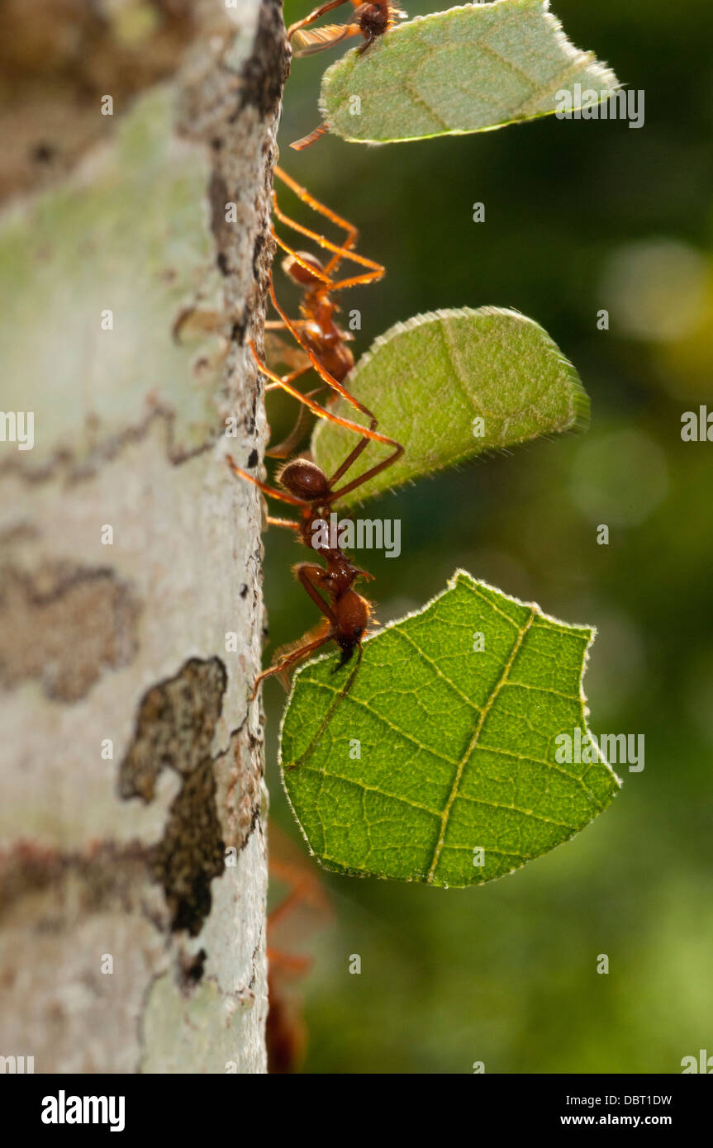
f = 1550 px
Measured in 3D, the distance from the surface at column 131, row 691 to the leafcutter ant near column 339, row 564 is 3 centimetres.
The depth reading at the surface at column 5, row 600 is 5 centimetres.
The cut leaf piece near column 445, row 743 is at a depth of 6 centimetres.
